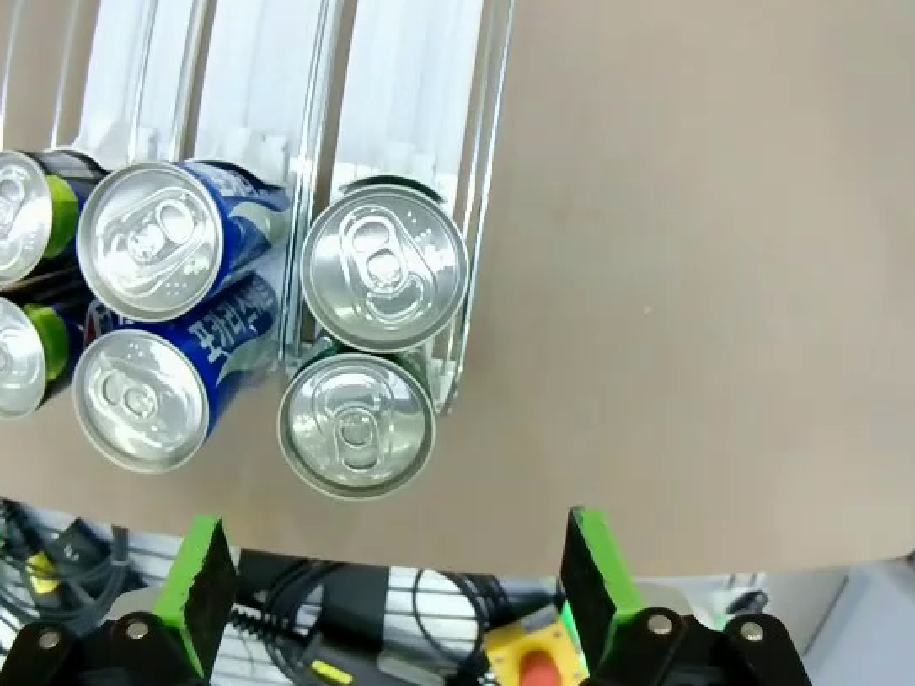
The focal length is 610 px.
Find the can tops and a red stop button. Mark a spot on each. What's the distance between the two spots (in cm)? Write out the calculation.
Can tops: pixel (381, 267), depth ≈ 18.4 cm
Red stop button: pixel (541, 676), depth ≈ 45.3 cm
Gap across the image ≈ 33.1 cm
Depth gap = 45.3 - 18.4 = 26.9 cm
Total distance = sqrt(gap across the image^2 + depth gap^2) = sqrt(33.1^2 + 26.9^2) = 42.7 cm
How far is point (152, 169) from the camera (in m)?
0.180
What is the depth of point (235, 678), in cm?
56.3
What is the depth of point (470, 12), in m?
0.288
